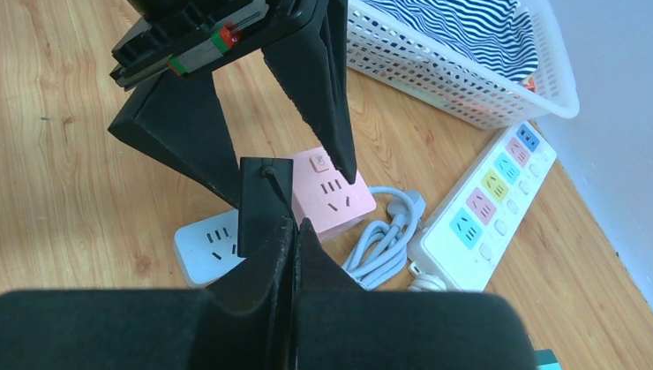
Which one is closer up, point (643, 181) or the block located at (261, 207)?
The block located at (261, 207).
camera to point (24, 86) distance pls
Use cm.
28.6 centimeters.
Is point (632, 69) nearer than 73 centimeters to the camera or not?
Yes.
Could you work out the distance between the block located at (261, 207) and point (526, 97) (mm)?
344 millimeters.
